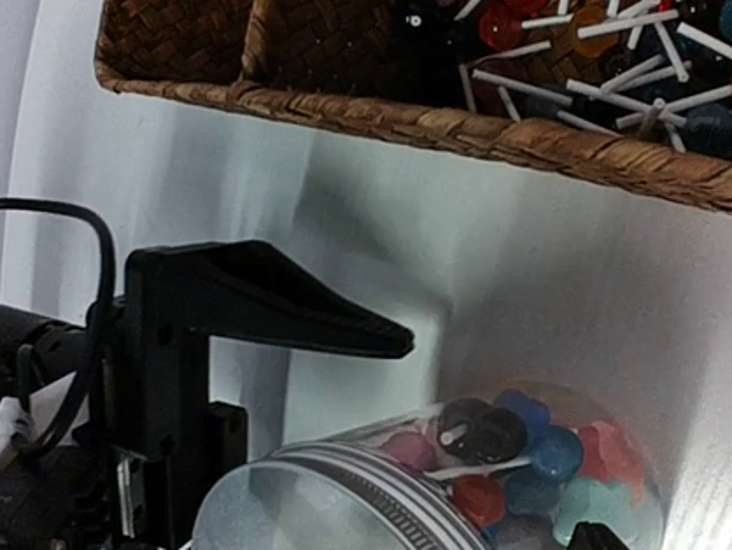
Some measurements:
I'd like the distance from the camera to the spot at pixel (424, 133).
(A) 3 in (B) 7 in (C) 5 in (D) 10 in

(C) 5 in

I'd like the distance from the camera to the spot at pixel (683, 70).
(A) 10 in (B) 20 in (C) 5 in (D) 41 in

(C) 5 in

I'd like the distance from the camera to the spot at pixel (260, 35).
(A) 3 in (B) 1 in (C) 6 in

(C) 6 in

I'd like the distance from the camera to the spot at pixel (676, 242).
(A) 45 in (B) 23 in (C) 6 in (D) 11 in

(C) 6 in

